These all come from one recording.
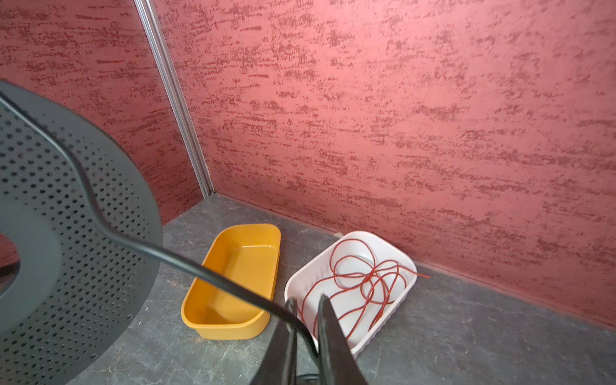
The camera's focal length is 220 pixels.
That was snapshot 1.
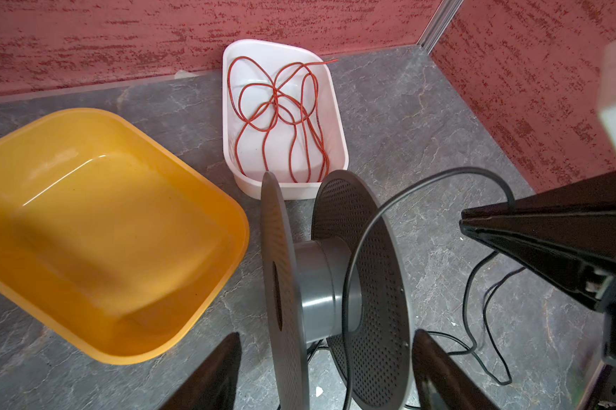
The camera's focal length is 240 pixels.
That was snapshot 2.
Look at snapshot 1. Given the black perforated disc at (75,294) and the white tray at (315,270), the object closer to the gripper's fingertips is the black perforated disc.
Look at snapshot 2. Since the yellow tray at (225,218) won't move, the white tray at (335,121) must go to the left in the image to meet it.
